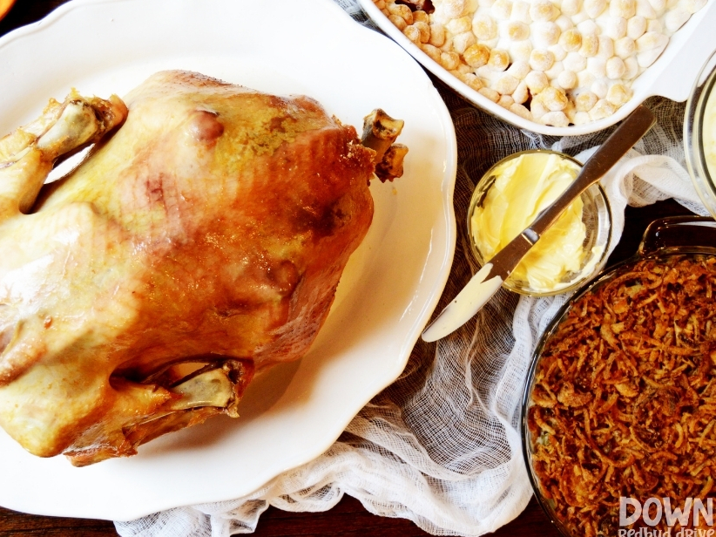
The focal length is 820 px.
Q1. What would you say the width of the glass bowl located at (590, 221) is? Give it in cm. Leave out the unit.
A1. 10.0

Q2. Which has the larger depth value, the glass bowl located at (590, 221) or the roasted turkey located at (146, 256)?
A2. glass bowl

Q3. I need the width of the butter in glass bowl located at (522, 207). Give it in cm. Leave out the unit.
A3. 10.0

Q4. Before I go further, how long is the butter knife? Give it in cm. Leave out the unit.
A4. 21.7

